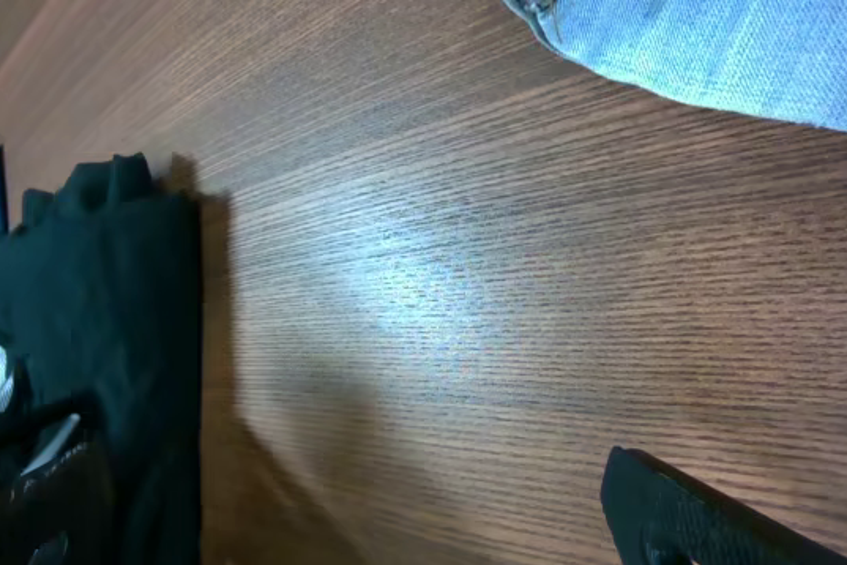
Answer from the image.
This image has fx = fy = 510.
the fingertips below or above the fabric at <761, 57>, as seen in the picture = Below.
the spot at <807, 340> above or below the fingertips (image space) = Above.
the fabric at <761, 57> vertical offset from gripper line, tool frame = Up: 0.070 m.
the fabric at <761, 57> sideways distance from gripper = Right: 0.086 m.
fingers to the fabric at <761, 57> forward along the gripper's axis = 0.050 m.
